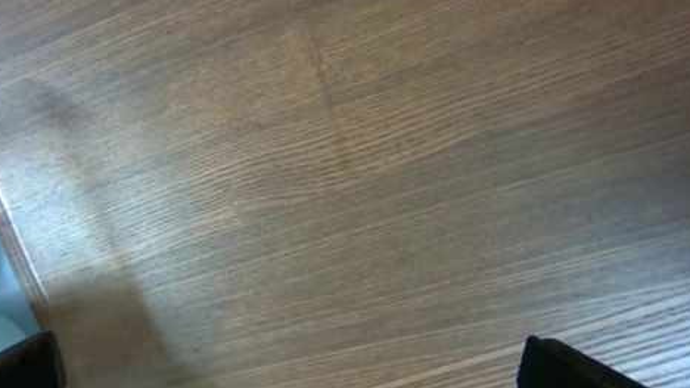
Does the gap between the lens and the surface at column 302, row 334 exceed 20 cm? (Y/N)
Y.

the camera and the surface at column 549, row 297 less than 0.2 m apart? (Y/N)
N.

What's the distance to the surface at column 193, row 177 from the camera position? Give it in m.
0.292 m.

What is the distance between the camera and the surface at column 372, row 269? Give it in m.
0.290 m.

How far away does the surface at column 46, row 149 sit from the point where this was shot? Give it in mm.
295 mm.

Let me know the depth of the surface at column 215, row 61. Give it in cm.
28.7 cm.

